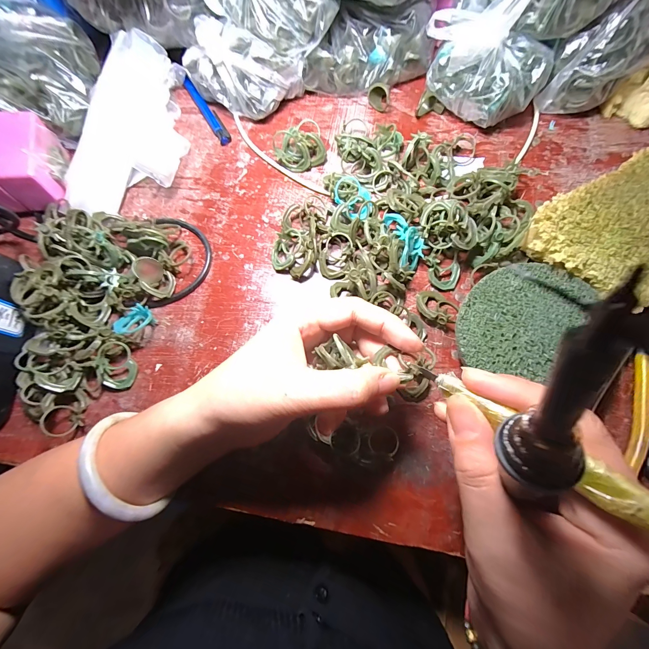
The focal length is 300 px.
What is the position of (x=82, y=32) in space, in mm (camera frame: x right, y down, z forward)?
(-239, -288, 293)

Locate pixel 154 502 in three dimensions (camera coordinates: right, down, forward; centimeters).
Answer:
(-10.8, 11.4, 18.9)

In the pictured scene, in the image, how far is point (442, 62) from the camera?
0.271 m

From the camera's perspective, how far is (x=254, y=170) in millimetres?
298

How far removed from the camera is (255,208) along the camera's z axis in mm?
287

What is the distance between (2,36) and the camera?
0.261m

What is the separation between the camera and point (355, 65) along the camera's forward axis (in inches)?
11.35

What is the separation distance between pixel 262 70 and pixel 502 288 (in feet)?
0.939

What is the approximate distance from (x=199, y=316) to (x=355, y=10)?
318mm

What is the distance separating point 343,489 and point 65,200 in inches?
13.87

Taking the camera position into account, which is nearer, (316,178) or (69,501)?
(69,501)

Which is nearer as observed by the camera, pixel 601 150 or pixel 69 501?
pixel 69 501

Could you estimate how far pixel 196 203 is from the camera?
0.949ft

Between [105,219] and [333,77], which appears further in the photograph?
[333,77]

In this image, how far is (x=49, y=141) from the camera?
0.269 metres

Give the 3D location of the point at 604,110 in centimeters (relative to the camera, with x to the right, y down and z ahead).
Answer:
(27.7, -21.1, 29.4)

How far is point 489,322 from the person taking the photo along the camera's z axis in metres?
0.225

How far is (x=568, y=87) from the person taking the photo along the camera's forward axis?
27.5 cm

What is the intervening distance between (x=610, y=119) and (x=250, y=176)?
0.363 m

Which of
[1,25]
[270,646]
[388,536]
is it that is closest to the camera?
[270,646]

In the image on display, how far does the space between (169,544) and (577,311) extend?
0.474 metres

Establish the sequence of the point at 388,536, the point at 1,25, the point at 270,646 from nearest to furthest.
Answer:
the point at 270,646, the point at 388,536, the point at 1,25

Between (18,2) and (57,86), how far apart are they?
0.263 feet
